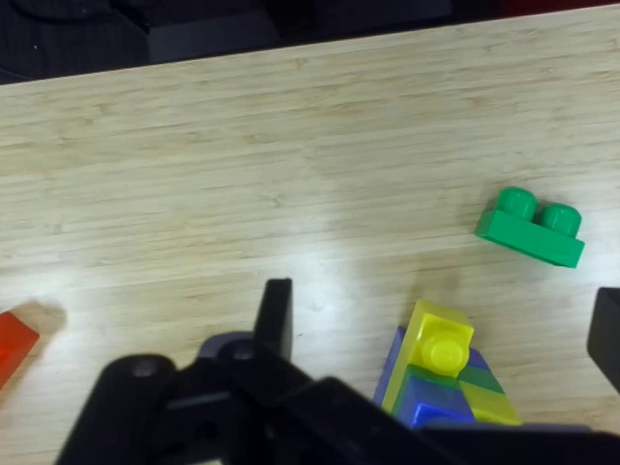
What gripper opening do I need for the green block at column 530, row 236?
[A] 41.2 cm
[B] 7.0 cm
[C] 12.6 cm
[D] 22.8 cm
[B]

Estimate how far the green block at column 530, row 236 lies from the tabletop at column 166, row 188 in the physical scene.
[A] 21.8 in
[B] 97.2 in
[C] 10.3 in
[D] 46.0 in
[C]

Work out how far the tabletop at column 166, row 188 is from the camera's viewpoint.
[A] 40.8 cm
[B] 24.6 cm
[A]

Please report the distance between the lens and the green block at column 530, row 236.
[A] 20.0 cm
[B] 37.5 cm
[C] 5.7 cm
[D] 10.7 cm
[B]

